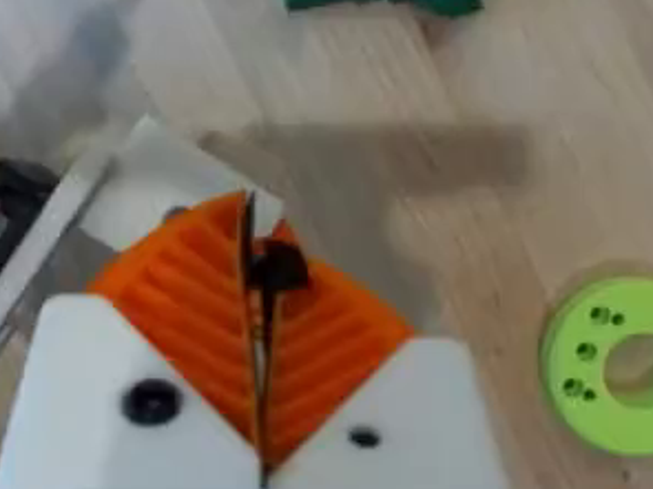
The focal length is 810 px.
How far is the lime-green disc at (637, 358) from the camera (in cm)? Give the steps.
Real size ≈ 8.8 cm
Edges: (637, 277), (637, 454)
Size in pixels = 454 - 277 = 177 px
Distance from the camera = focal length * real size / size in pixels = 810 * 8.8 / 177 = 40.3 cm
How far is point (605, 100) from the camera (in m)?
0.407
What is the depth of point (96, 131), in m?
0.418
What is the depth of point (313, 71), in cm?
41.1
